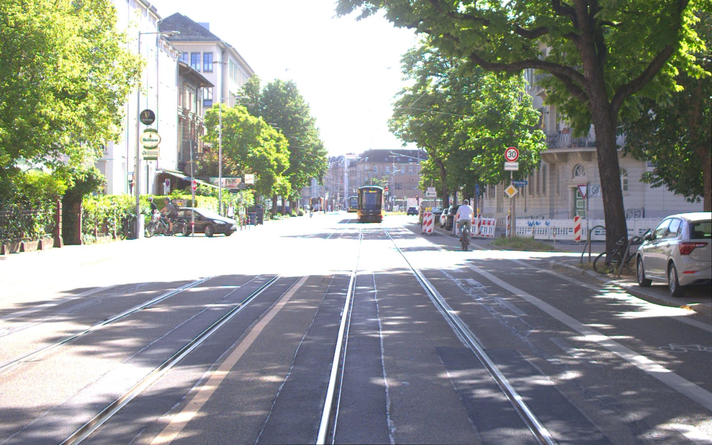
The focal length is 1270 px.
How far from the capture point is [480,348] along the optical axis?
1404 cm

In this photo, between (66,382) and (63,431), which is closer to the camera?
(63,431)

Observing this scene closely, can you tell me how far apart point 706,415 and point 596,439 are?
143 cm

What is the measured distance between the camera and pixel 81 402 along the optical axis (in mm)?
9728

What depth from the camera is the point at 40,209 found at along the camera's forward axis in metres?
37.9

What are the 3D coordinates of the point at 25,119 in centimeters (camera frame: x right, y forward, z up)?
(-816, 3160, 242)

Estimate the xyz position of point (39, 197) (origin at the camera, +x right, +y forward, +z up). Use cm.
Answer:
(-935, 3783, 60)

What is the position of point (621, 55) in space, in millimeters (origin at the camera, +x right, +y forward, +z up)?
(6552, 31073, 3954)

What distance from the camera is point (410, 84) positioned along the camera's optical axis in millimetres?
79558

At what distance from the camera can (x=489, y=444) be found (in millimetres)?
8228

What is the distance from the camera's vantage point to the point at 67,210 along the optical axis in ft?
134

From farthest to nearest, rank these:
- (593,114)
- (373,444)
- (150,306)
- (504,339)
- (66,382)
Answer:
(593,114) → (150,306) → (504,339) → (66,382) → (373,444)

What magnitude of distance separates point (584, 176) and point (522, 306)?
48816mm

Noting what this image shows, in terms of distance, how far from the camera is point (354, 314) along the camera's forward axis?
58.7ft

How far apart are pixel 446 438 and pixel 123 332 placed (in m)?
7.33

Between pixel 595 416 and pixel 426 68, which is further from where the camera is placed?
pixel 426 68

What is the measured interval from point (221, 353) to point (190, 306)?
5.75 meters

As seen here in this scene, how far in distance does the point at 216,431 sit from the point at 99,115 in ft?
98.4

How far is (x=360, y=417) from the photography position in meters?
9.25

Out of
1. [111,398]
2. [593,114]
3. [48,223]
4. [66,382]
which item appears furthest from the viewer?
[48,223]

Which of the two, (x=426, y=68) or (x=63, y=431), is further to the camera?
(x=426, y=68)

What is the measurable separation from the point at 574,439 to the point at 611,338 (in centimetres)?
695

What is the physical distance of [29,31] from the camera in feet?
107
